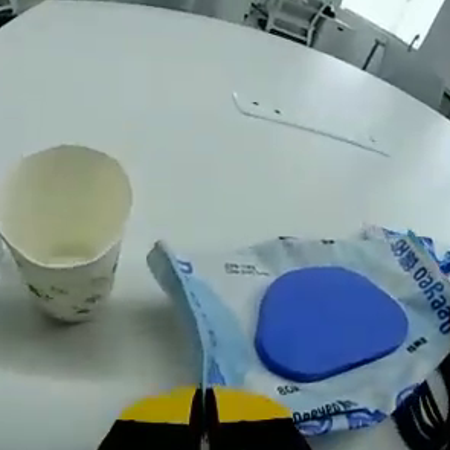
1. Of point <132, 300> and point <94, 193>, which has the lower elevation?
Point <132, 300>.
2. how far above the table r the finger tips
Around 5.6 cm.
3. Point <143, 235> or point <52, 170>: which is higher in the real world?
Point <52, 170>.
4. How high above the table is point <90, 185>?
Around 6.5 cm.
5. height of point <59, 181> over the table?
Around 6.4 cm.
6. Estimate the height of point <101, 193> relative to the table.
Around 6.4 cm.
